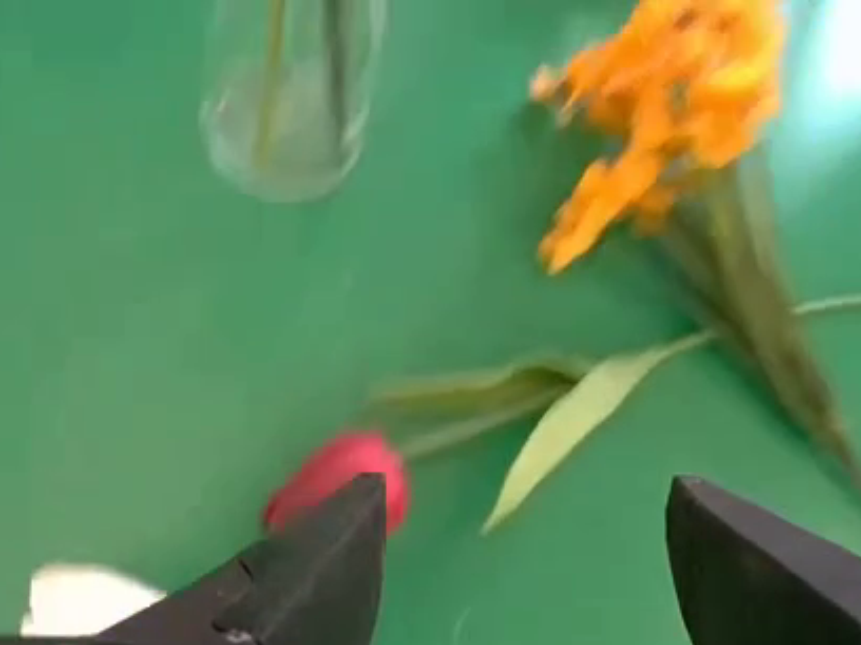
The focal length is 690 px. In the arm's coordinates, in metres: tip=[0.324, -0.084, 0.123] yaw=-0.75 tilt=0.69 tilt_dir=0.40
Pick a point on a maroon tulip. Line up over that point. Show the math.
Maroon tulip: pixel (355, 454)
Where the gripper would land: (348, 546)
Offset right in the picture ~ -0.003 m
Offset up in the picture ~ 0.028 m
Picture right, in the arm's axes = (cos(yaw), sin(yaw)) = (cos(-0.75), sin(-0.75)) = (0.732, -0.682)
Picture up, in the arm's axes = (-sin(yaw), cos(yaw)) = (0.682, 0.732)
Move = offset right * picture right + offset up * picture up = -0.003 * (0.732, -0.682) + 0.028 * (0.682, 0.732) = (0.017, 0.023) m
Goal = tip + move = (0.324, -0.084) + (0.017, 0.023) = (0.341, -0.061) m
Length of the move = sqrt(0.017**2 + 0.023**2) = 0.029 m
Lined up before the move (within 0.02 m)? 0.029 >= 0.02, so no
